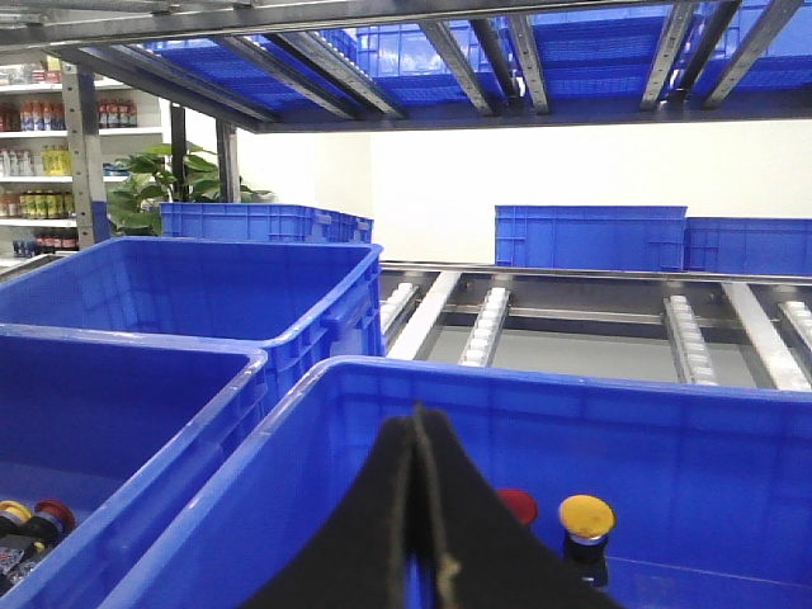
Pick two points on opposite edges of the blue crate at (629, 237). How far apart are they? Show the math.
Actual size ≈ 41.4 cm
Edge pixels: (497, 235), (683, 239)
Size in the image = √((683 − 497)² + (239 − 235)²) = 186 px
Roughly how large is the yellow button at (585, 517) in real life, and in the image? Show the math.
Actual size ≈ 3.9 cm
Edge pixels: (560, 517), (614, 517)
Size in the image = 614 − 560 = 54 px
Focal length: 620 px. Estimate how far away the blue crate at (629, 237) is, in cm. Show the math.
Depth = focal length × actual size / size in the image = 620 × 41.4 / 186 = 138.0 cm
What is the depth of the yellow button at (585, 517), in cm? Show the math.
Depth = focal length × actual size / size in the image = 620 × 3.9 / 54 = 44.8 cm
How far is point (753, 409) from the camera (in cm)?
44.4
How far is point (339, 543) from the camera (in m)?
0.074
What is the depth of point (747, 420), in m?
0.448
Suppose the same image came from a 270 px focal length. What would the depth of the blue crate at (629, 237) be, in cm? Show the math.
Depth = focal length × actual size / size in the image = 270 × 41.4 / 186 = 60.1 cm
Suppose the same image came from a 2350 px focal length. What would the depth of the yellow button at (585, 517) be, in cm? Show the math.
Depth = focal length × actual size / size in the image = 2350 × 3.9 / 54 = 169.7 cm
